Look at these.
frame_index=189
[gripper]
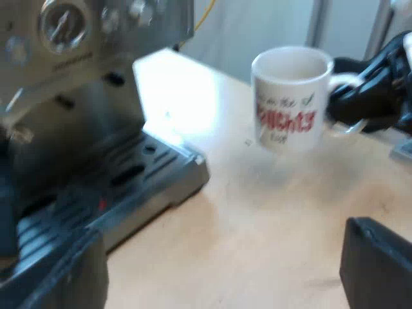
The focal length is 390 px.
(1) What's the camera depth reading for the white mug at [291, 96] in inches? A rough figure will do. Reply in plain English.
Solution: The white mug at [291, 96] is at a depth of 15 inches.
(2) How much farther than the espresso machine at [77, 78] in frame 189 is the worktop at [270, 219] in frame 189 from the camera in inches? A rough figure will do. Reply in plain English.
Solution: Relative to the espresso machine at [77, 78] in frame 189, the worktop at [270, 219] in frame 189 is further back by 8 inches.
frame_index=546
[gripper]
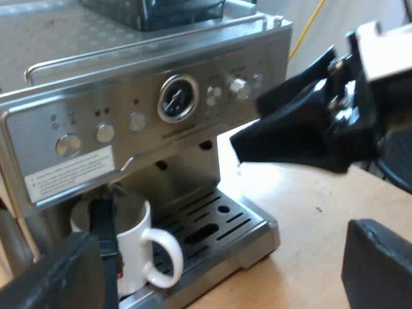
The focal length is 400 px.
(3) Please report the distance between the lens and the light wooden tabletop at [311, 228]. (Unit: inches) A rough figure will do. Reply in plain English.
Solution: From the look of it, the light wooden tabletop at [311, 228] is 24 inches from the camera.
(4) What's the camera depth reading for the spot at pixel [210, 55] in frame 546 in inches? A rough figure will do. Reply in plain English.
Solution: The distance between the lens and the spot at pixel [210, 55] in frame 546 is 14 inches.
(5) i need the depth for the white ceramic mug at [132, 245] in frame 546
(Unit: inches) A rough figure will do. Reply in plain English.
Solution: The photo places the white ceramic mug at [132, 245] in frame 546 at a depth of 16 inches.
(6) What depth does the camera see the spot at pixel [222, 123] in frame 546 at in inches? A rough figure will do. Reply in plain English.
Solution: The spot at pixel [222, 123] in frame 546 appears at a camera distance of 16 inches.
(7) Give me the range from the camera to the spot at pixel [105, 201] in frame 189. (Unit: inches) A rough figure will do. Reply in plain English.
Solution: The estimated depth of the spot at pixel [105, 201] in frame 189 from the camera is 18 inches.
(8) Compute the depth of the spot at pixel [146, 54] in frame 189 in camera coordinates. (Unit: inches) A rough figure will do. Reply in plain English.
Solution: The scene depth at the spot at pixel [146, 54] in frame 189 is 15 inches.
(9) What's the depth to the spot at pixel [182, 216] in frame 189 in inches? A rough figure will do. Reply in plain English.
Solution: The spot at pixel [182, 216] in frame 189 sits 21 inches from the camera.
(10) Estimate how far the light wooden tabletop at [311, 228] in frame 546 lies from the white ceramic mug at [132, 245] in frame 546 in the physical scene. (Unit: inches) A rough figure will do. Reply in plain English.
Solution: The white ceramic mug at [132, 245] in frame 546 and the light wooden tabletop at [311, 228] in frame 546 are 13 inches apart.
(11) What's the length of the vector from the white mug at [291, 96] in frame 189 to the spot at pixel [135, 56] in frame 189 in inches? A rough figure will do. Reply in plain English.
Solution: The distance separating the white mug at [291, 96] in frame 189 and the spot at pixel [135, 56] in frame 189 is roughly 6 inches.
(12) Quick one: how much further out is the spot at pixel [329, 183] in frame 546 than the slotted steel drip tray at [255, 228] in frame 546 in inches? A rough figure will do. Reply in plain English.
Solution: Taking the slotted steel drip tray at [255, 228] in frame 546 as the reference, the spot at pixel [329, 183] in frame 546 is farther away by 7 inches.
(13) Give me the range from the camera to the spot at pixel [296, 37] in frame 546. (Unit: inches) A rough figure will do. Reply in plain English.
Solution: The camera is separated from the spot at pixel [296, 37] in frame 546 by 58 inches.
